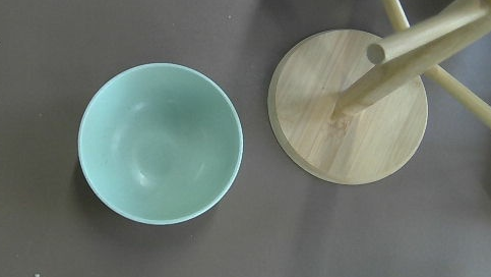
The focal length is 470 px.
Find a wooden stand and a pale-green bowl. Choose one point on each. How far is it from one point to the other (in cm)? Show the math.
Wooden stand: at (349, 117), depth ≈ 43.7 cm
Pale-green bowl: at (162, 145), depth ≈ 42.9 cm
Difference across the image ≈ 17.5 cm
Depth difference = 43.7 - 42.9 = 0.8 cm
Total distance = √(difference across the image² + depth difference²) = √(17.5² + 0.8²) = 17.5 cm
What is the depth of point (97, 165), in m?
0.39
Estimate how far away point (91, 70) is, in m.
0.45
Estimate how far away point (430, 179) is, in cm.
44.0
